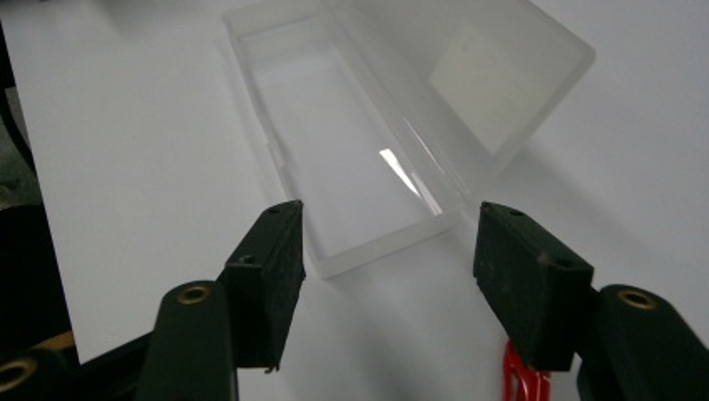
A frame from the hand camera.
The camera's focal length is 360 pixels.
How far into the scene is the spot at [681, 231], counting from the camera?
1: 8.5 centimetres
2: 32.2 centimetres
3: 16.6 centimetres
3

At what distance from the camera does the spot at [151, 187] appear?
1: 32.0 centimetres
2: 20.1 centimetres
2

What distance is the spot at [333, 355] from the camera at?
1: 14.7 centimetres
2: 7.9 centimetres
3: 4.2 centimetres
1

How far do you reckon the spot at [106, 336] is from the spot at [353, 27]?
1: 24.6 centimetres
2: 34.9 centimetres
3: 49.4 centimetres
1

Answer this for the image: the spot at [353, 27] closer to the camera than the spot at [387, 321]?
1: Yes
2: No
2

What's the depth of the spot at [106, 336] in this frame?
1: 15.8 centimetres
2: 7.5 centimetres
1

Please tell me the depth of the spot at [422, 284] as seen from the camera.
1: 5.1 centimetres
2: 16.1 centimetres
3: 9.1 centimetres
2

